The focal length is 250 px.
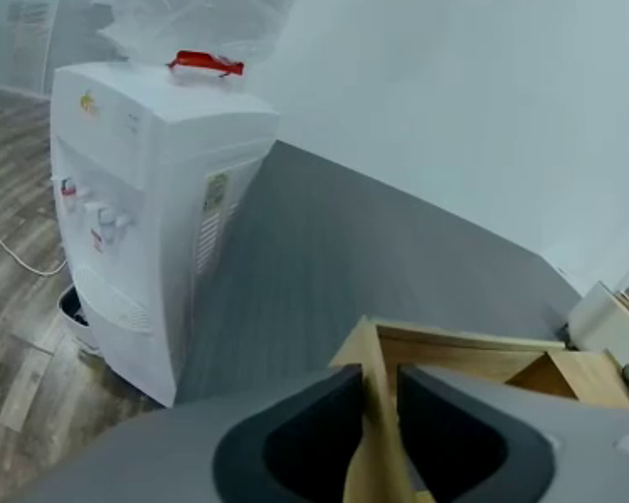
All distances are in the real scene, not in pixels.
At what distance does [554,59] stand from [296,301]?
87.2 cm

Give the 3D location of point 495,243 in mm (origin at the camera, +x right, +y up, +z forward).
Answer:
(539, 25, 640)

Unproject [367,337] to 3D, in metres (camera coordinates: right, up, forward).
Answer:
(0.025, -0.043, 0.120)

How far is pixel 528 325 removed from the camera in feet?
1.099

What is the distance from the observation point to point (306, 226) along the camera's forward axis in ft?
1.123

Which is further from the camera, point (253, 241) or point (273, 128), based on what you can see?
point (273, 128)

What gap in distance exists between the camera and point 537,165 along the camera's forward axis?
1.910 ft

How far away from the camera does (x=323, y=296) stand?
251mm

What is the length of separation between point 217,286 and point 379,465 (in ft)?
0.577

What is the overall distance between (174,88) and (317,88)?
32.5 cm

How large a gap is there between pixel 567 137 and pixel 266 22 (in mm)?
897

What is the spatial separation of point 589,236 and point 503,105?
2.847 ft

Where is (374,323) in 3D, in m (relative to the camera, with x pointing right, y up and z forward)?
(0.029, -0.037, 0.125)

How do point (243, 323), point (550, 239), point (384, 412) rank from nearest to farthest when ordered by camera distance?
point (384, 412)
point (243, 323)
point (550, 239)

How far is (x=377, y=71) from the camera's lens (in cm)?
48.0

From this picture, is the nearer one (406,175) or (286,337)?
(286,337)

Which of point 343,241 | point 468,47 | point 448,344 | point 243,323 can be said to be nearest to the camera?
point 448,344

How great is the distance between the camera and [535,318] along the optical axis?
363mm

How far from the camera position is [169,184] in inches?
11.55

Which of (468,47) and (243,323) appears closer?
(243,323)

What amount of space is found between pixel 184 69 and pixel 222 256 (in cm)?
25.2

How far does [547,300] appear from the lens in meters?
0.454

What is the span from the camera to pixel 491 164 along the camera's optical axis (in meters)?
0.596
